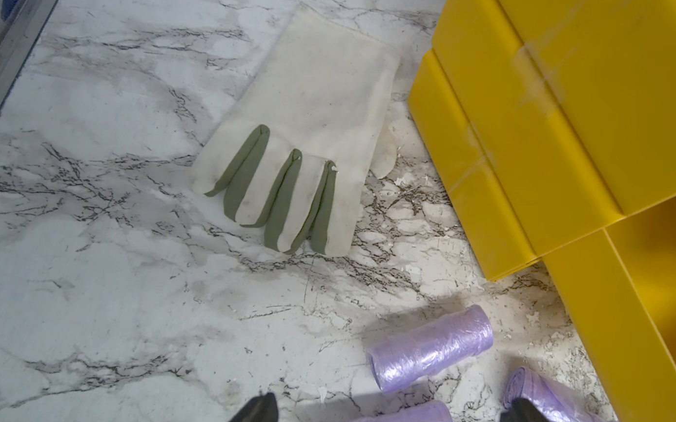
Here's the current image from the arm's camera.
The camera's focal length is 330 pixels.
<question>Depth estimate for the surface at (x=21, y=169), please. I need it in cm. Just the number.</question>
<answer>29.9</answer>
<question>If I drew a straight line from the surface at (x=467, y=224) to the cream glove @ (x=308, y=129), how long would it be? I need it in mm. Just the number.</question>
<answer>176</answer>
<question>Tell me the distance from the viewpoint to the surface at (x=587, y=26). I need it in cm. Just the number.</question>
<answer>15.3</answer>
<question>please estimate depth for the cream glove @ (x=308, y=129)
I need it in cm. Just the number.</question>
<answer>33.1</answer>
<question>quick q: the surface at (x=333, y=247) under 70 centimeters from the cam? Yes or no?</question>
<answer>yes</answer>
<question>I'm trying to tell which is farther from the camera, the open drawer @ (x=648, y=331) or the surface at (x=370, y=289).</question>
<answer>surface at (x=370, y=289)</answer>
